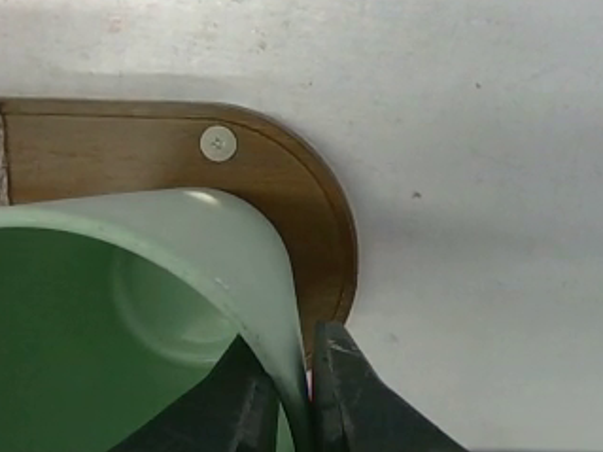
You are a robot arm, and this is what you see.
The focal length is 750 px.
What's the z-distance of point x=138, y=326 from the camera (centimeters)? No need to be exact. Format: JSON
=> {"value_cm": 22}
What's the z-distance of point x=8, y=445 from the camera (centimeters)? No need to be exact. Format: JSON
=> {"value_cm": 16}
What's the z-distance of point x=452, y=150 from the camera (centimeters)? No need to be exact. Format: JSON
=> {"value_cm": 25}
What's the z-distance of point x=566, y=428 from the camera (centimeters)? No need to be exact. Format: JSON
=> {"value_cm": 27}
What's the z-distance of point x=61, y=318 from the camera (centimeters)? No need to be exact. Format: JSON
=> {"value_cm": 19}
